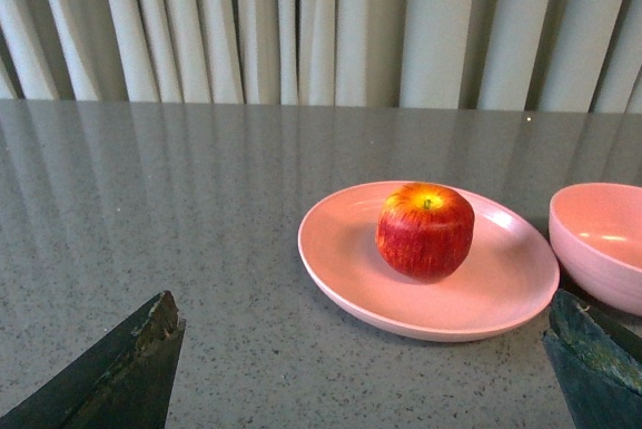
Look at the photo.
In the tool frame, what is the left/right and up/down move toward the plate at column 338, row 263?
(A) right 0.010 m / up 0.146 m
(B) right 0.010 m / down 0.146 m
(B)
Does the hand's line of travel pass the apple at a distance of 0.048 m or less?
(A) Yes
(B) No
(B)
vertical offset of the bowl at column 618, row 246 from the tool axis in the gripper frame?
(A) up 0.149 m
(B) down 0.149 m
(B)
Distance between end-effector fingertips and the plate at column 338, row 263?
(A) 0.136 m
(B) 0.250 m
(B)
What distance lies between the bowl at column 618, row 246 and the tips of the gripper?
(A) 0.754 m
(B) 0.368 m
(B)
